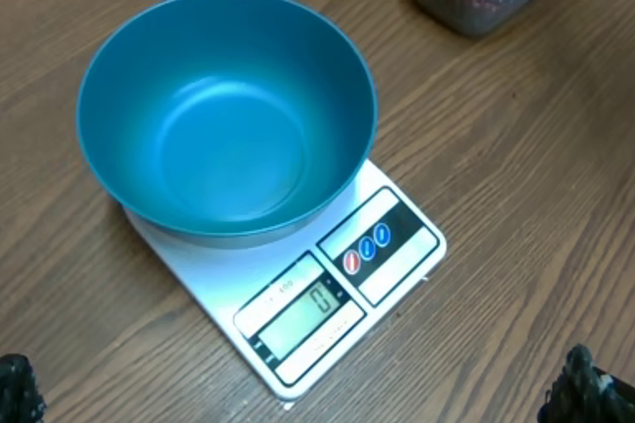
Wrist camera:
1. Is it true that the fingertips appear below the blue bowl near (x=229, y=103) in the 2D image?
yes
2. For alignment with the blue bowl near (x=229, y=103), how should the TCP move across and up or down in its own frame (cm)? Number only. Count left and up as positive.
(5.1, -3.4)
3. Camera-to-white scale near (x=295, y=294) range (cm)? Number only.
33.8
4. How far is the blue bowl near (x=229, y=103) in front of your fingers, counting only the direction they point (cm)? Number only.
29.3
